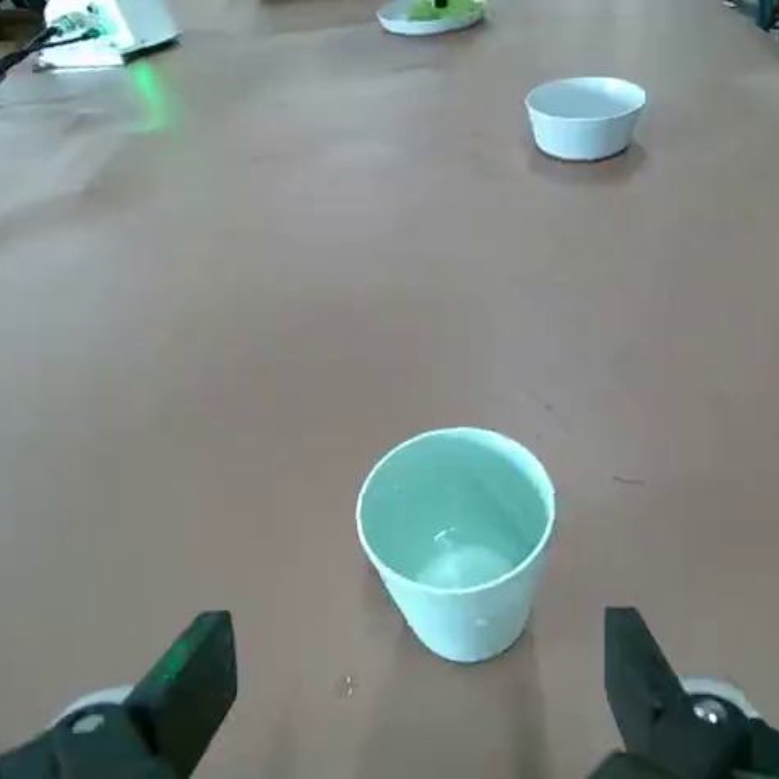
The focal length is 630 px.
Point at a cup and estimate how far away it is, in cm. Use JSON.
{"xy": [455, 507], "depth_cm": 29.9}
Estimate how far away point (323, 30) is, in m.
1.096
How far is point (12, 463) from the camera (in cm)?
38.9
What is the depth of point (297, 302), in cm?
49.1
